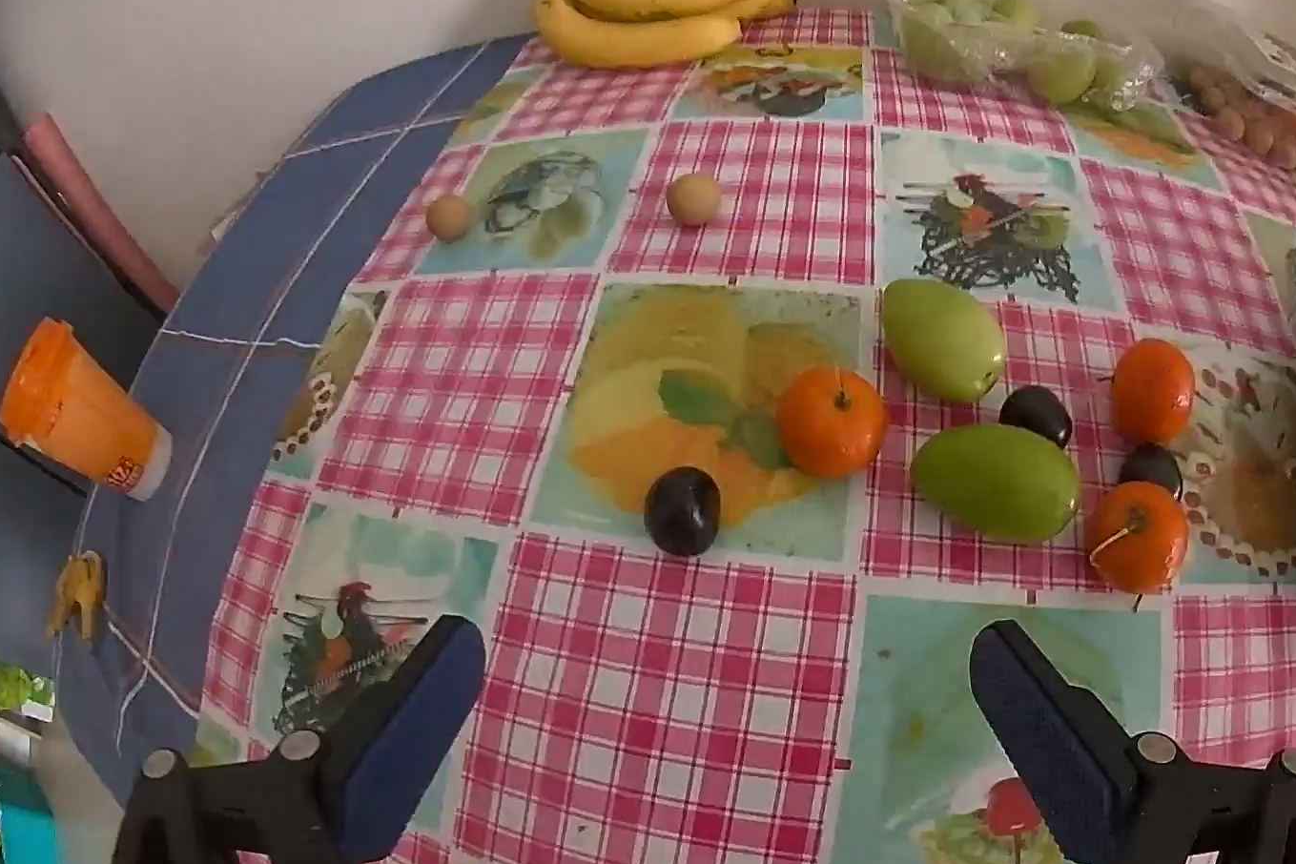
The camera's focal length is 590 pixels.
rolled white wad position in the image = can't see any rolled white wad
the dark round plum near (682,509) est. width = 2.5 cm
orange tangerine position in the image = (830,421)
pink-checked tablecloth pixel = (675,693)
